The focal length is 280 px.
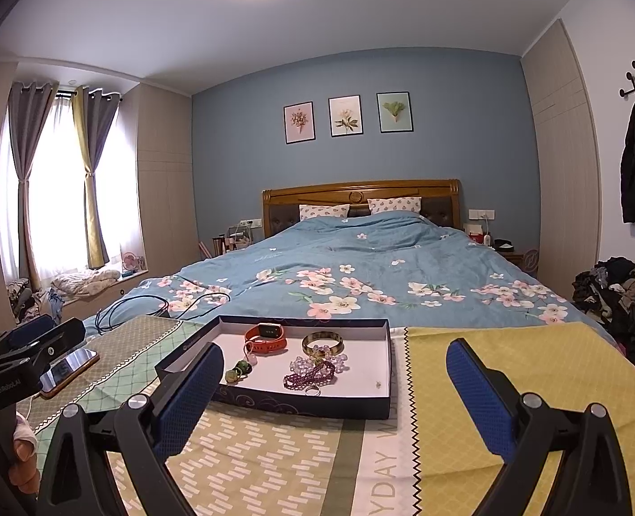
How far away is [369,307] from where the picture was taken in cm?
69.7

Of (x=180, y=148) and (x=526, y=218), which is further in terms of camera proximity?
(x=180, y=148)

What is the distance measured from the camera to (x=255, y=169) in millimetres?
2658

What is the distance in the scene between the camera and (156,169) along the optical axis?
2343 mm

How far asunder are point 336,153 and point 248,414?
243.4 centimetres

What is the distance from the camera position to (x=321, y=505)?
0.488 feet

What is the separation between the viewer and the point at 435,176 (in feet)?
7.212

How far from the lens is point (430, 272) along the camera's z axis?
105.4 centimetres

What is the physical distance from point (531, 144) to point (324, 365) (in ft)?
9.056

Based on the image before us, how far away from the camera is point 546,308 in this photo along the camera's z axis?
1.856 feet

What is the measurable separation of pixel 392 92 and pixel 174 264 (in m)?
2.748

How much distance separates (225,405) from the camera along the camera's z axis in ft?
0.919

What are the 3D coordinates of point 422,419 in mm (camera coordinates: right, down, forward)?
(105, 164, 231)

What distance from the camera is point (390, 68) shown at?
2082 mm

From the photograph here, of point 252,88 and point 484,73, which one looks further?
point 252,88

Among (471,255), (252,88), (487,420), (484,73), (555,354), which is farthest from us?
(252,88)

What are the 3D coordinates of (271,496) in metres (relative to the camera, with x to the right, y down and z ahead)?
(-0.041, 0.191, 0.158)

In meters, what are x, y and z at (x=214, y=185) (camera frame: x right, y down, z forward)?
(-1.141, -0.807, 2.830)

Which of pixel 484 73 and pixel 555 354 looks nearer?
pixel 555 354

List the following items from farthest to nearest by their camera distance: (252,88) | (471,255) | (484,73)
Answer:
(252,88), (484,73), (471,255)

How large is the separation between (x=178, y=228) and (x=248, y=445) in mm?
2902

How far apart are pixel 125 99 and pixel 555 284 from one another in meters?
4.490

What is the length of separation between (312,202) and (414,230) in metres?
1.003
